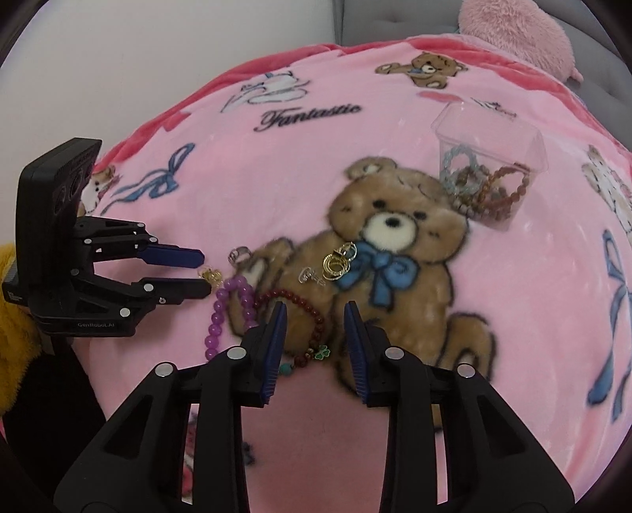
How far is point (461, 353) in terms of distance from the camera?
0.382ft

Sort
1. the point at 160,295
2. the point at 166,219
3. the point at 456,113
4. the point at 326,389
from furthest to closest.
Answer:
the point at 456,113 > the point at 166,219 > the point at 160,295 > the point at 326,389

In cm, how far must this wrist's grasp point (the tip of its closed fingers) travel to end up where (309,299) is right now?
3.2

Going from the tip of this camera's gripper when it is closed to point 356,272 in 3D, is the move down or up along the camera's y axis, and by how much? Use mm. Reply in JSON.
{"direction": "up", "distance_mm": 20}

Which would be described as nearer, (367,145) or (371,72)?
(367,145)

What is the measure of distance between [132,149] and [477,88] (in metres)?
0.810

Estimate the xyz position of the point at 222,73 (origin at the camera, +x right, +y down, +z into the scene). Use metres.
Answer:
(-0.283, -0.542, 0.564)

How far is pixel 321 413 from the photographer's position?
0.375 feet

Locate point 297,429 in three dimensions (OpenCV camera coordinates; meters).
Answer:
(-0.010, 0.102, 0.110)

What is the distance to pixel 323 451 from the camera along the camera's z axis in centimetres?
9.9

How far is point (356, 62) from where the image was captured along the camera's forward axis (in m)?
0.489

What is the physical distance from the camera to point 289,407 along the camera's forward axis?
11.9 centimetres

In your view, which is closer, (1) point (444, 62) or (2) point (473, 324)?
(2) point (473, 324)

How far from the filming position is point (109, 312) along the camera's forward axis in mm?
107

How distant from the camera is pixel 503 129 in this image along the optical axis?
24.3 centimetres

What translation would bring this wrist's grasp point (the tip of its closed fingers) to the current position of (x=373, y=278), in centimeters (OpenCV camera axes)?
(3.9, -1.7, 3.1)

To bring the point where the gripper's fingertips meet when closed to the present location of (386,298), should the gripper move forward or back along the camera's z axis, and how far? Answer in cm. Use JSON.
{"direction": "forward", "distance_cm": 2.0}

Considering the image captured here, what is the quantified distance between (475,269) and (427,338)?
0.065 metres

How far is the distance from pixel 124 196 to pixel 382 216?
0.381 m

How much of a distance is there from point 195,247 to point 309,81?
41.8 centimetres

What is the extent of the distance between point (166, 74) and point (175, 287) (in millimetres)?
872

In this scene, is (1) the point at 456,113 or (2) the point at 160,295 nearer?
(2) the point at 160,295

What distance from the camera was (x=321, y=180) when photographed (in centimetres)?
23.7

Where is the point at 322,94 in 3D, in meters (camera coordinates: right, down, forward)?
(0.014, -0.275, 0.368)

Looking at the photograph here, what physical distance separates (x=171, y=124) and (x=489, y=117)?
68.0 cm

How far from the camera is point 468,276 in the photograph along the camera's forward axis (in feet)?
0.475

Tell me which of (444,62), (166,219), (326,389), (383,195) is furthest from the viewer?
(444,62)
